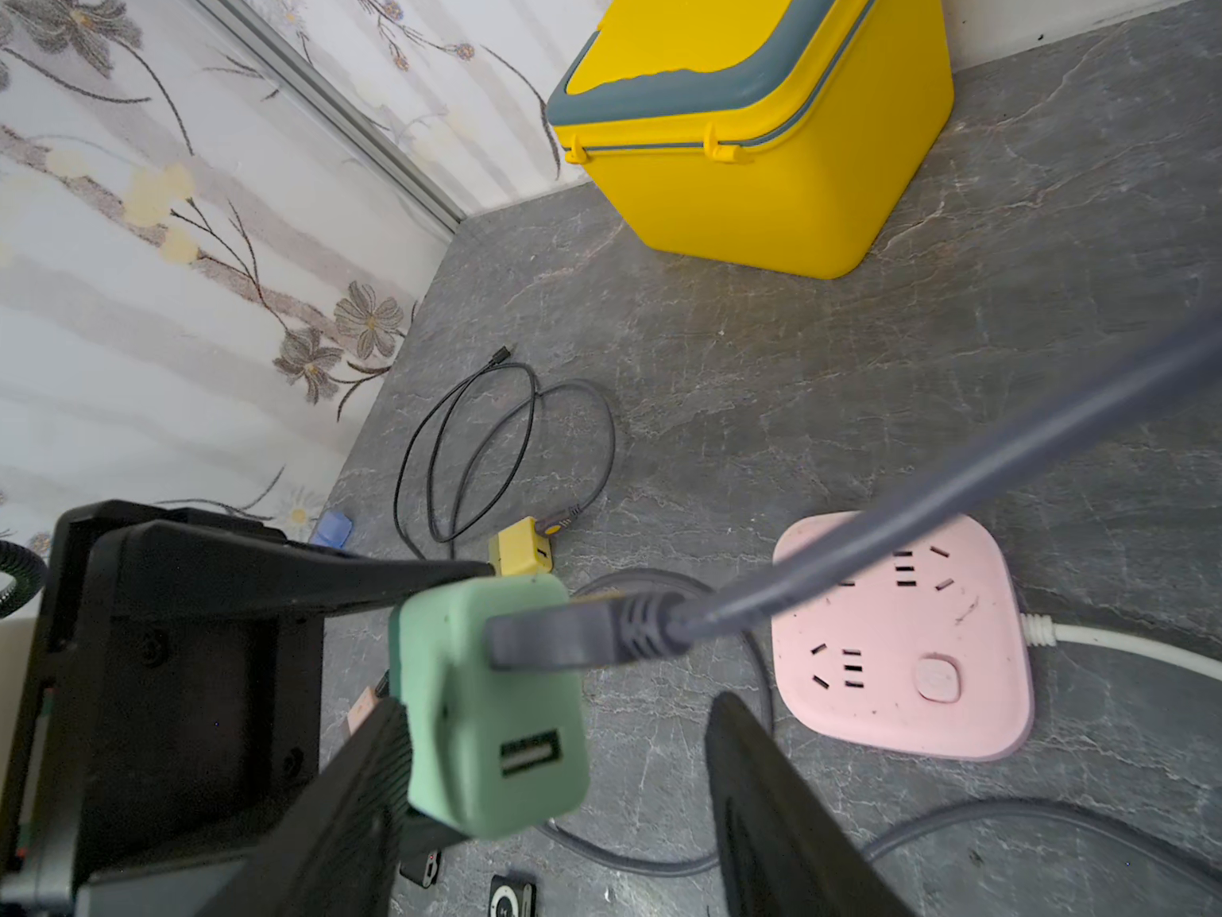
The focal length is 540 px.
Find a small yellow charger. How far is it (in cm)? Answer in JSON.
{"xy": [520, 546], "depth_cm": 41.4}
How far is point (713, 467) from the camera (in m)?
0.363
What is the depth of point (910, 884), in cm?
22.3
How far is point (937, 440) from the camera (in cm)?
28.3
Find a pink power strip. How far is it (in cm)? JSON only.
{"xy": [903, 633], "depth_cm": 23.3}
